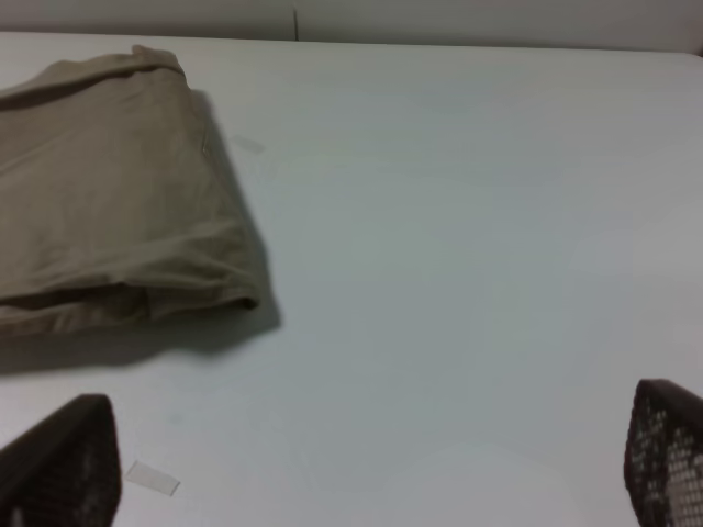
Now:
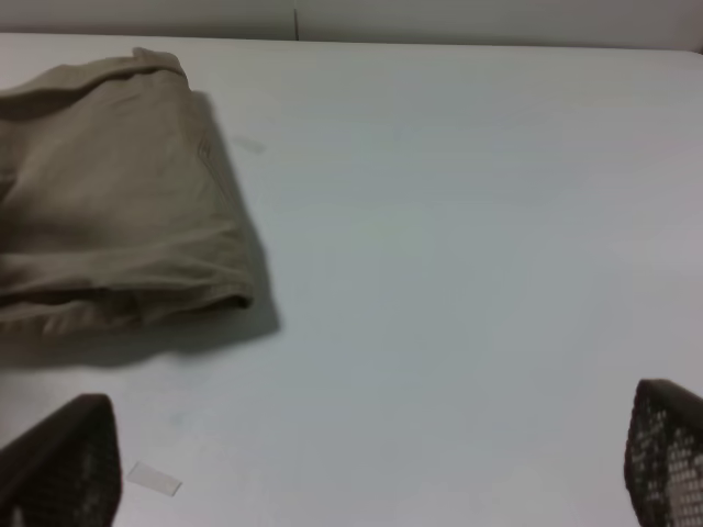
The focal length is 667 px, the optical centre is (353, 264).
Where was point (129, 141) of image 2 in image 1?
[131, 138]
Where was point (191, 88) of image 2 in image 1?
[190, 86]
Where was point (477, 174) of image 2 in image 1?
[476, 175]
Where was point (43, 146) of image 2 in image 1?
[44, 143]
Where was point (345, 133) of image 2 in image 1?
[345, 133]
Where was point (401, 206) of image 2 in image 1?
[402, 207]
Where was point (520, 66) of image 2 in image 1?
[516, 69]
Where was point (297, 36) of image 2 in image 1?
[296, 36]
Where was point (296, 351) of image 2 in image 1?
[301, 350]
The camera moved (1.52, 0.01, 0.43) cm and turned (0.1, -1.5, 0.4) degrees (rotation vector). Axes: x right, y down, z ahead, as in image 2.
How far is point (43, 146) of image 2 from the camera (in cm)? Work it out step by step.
In image 1: (44, 143)
Lens distortion: small
Without the rotation = (44, 143) rotated by (-0.1, 1.5, -0.4) degrees = (64, 148)
Disparity in x = 64 − 43 = 21 px
Pixels from centre = 64 − 353 = -289 px
Depth = (focal length × move right − pixels from centre × move ahead) ÷ disparity = (667 × 1.52 − (-289) × 0.43) ÷ 21 = (1013.84 − (-124.27)) ÷ 21 = 1138.11 ÷ 21 = 54.2 cm
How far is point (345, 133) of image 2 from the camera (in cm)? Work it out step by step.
In image 1: (345, 133)
Lens distortion: small
Without the rotation = (345, 133) rotated by (-0.1, 1.5, -0.4) degrees = (362, 134)
Disparity in x = 362 − 345 = 17 px
Pixels from centre = 362 − 353 = 9 px
Depth = (focal length × move right − pixels from centre × move ahead) ÷ disparity = (667 × 1.52 − 9 × 0.43) ÷ 17 = (1013.84 − 3.87) ÷ 17 = 1009.97 ÷ 17 = 59.4 cm
